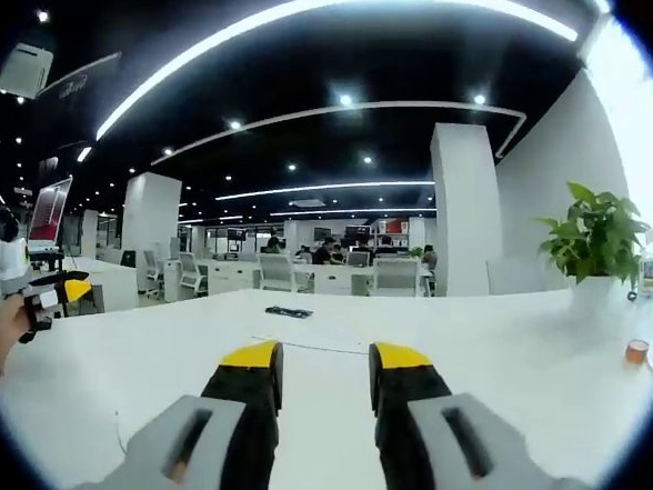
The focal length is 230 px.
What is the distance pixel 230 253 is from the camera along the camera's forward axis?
4893 millimetres

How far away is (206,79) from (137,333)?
2.909 metres

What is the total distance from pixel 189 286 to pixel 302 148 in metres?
2.941

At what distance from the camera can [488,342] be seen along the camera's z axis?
1.330 feet

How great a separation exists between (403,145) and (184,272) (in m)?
4.081

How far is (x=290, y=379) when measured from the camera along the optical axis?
327mm

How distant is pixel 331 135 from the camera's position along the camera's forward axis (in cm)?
340.9

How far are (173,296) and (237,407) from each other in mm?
4108

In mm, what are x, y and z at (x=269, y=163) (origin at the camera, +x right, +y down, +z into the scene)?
(-1137, -1615, 4371)

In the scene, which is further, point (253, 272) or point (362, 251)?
point (362, 251)

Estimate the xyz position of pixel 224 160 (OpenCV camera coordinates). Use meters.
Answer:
(-2.044, -1.700, 4.183)

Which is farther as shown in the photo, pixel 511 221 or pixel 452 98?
pixel 511 221

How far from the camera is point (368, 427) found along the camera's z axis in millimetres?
212

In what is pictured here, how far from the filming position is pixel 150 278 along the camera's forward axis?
3501 mm

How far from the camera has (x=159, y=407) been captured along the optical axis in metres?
0.186

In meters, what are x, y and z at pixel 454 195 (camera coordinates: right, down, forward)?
(1.499, -0.583, 2.401)

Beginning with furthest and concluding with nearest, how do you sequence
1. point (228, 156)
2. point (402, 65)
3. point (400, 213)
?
point (400, 213)
point (228, 156)
point (402, 65)

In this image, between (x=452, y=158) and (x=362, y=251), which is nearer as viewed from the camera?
(x=452, y=158)

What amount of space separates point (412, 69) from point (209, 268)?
11.782 feet

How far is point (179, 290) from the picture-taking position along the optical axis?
3.223 meters

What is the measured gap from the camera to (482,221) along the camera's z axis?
2283mm

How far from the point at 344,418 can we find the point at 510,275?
1270mm

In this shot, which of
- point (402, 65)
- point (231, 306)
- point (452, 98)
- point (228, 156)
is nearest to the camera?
point (231, 306)
